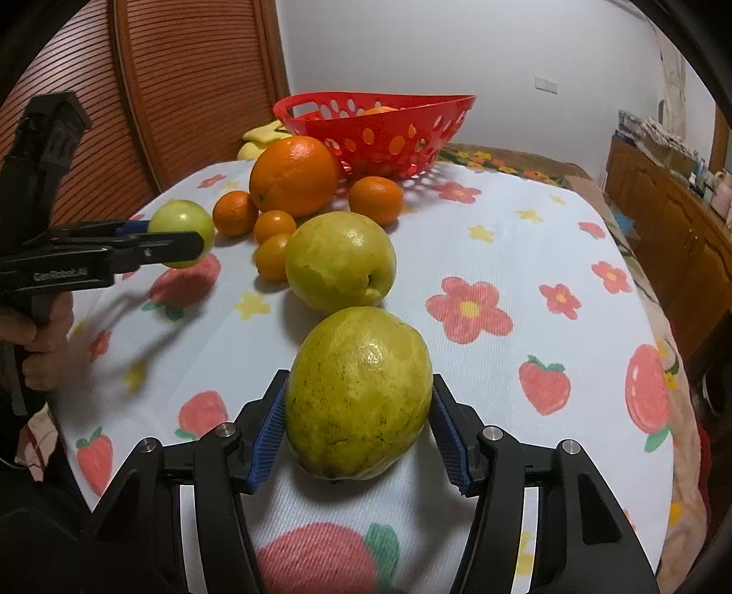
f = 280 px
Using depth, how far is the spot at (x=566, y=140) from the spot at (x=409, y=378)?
The vector from the spot at (x=566, y=140) to the spot at (x=409, y=378) has a length of 2301mm.
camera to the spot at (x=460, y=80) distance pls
Along the camera's viewing axis, the spot at (x=460, y=80) is 1383mm out.
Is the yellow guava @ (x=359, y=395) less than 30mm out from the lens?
Nope.
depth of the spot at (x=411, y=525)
The distance from the camera to the spot at (x=411, y=525) is 89mm.
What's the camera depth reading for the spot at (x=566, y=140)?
From the viewpoint of this photo, the spot at (x=566, y=140) is 1367mm away.
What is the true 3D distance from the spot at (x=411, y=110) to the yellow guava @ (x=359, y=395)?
Straight-line distance, the spot at (x=411, y=110) to the yellow guava @ (x=359, y=395): 227mm.
